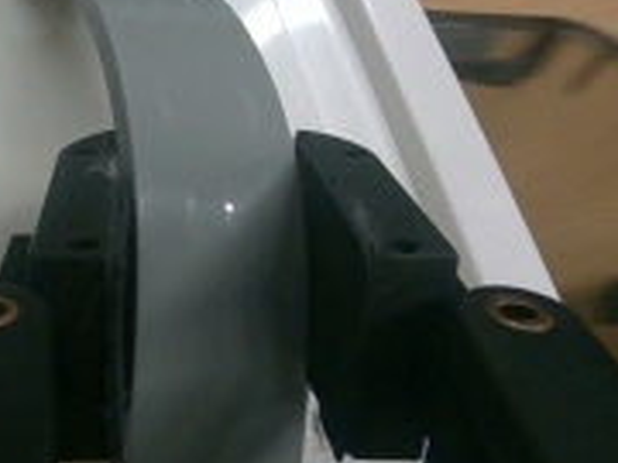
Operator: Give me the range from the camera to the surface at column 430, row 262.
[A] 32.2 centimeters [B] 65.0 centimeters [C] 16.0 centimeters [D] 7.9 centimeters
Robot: [D] 7.9 centimeters
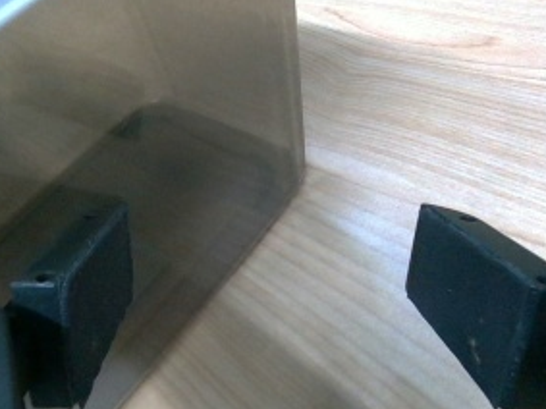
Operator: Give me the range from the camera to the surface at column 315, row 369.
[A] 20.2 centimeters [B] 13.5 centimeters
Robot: [B] 13.5 centimeters
